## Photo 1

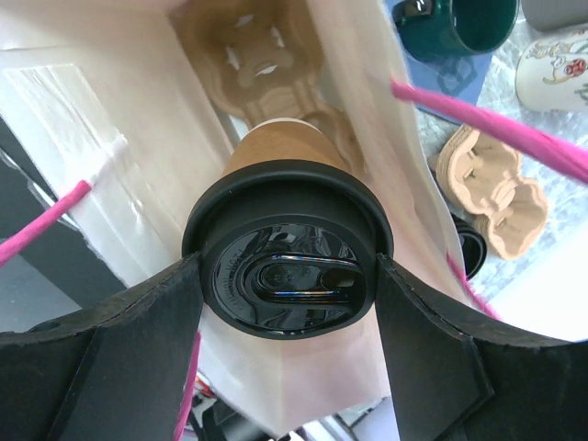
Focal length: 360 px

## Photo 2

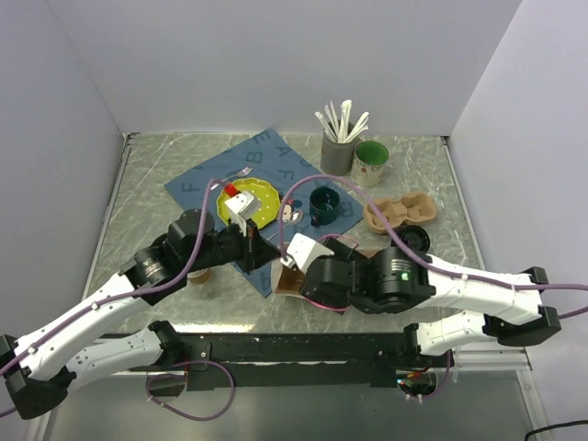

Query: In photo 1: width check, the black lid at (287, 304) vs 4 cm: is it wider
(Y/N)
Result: Y
